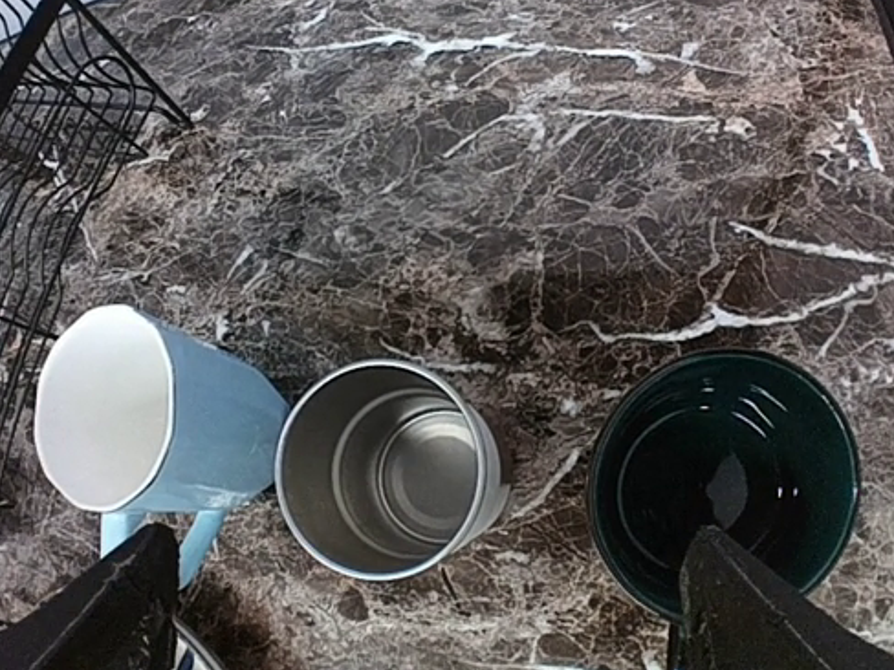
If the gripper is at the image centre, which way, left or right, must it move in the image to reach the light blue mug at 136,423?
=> left
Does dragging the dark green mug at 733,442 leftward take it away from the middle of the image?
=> no
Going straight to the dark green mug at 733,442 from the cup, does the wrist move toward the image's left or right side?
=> right
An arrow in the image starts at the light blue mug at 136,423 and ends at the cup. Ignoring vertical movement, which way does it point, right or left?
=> right
